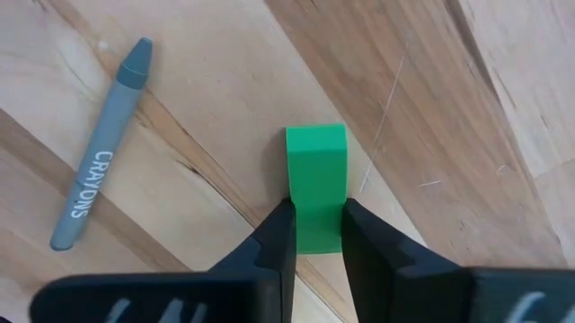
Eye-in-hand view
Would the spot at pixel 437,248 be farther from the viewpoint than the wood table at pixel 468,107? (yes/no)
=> yes
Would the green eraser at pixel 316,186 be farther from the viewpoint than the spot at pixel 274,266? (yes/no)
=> yes
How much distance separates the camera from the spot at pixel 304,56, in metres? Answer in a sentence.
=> Seen from the camera, the spot at pixel 304,56 lies at a depth of 0.082 m.
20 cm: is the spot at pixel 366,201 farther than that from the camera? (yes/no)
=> no
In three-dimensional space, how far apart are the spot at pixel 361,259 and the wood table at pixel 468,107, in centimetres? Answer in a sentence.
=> The straight-line distance between the spot at pixel 361,259 and the wood table at pixel 468,107 is 5.7 cm.
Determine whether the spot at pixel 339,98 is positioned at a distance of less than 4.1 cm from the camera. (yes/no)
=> no
